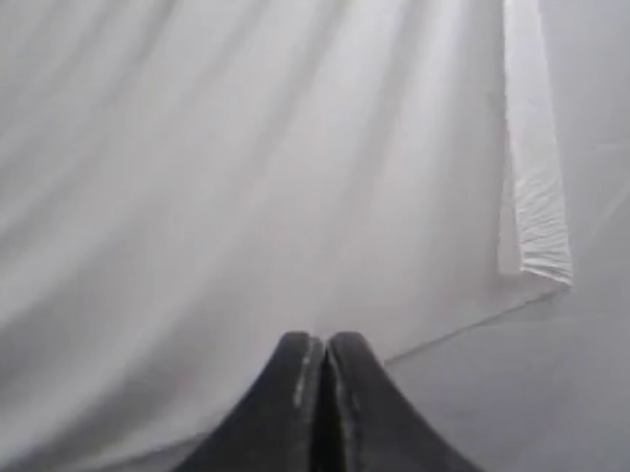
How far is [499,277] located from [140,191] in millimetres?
590

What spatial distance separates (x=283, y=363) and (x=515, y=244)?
1.000 m

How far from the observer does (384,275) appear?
112.3 centimetres

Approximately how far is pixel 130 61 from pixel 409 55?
448mm

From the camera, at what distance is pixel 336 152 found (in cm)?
110.0

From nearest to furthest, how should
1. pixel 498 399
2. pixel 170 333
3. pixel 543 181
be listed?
pixel 543 181 < pixel 498 399 < pixel 170 333

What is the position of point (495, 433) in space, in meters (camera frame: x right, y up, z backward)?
(0.277, -0.303, -1.129)

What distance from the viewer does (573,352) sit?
1.075 meters

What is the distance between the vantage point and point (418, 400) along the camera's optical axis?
3.794 feet

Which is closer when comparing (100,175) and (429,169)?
(429,169)

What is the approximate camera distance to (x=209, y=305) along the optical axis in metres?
1.211

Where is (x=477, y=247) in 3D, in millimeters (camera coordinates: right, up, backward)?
(240, -17, -1074)

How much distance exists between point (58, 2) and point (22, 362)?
0.642 meters

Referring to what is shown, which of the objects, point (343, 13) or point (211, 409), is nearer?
point (343, 13)

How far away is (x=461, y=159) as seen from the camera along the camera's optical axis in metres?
1.051

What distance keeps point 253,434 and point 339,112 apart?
1.025m

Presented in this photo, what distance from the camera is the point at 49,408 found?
134.1cm

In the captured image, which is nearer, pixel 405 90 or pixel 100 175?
pixel 405 90

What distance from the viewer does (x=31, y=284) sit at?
129.1cm

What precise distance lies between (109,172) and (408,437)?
1.183 meters

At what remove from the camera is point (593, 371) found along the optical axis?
3.514 ft

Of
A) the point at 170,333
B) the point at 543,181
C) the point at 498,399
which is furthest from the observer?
the point at 170,333

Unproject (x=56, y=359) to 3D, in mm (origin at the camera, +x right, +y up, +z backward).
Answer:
(-464, -222, -1313)
